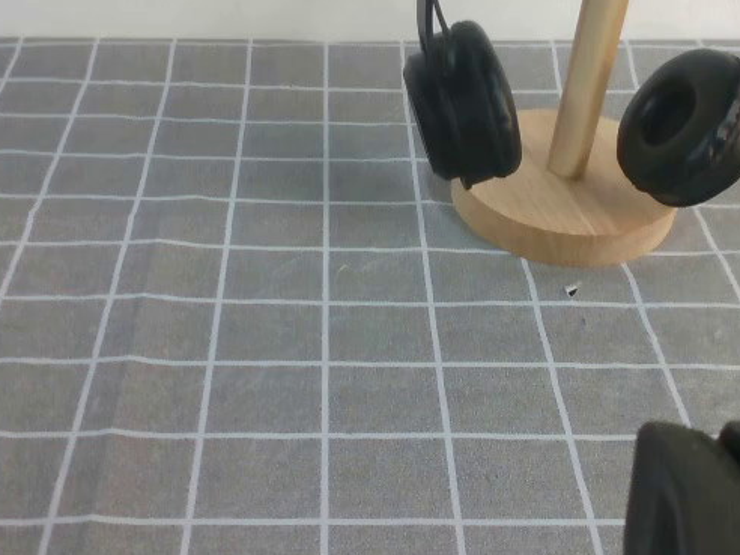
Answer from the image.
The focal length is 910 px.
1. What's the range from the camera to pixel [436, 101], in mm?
432
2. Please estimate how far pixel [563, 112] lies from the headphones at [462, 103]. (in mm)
61
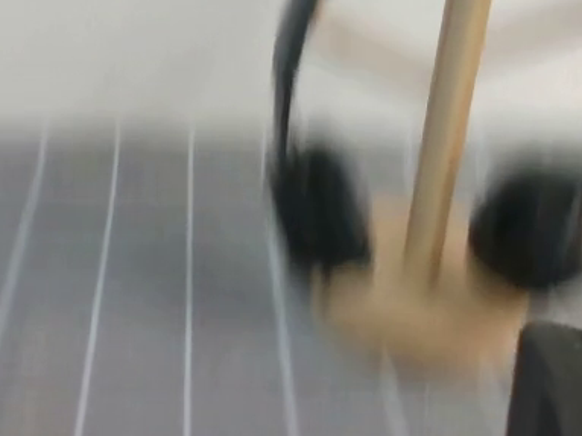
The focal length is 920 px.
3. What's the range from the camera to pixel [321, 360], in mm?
442
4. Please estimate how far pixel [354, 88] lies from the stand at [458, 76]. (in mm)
208
